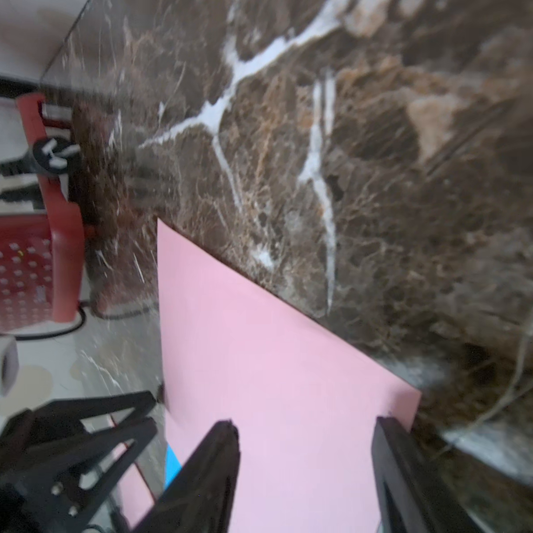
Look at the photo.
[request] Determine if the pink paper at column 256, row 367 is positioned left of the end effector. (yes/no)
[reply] Yes.
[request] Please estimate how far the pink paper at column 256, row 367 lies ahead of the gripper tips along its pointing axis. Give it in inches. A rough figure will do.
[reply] 2 in.
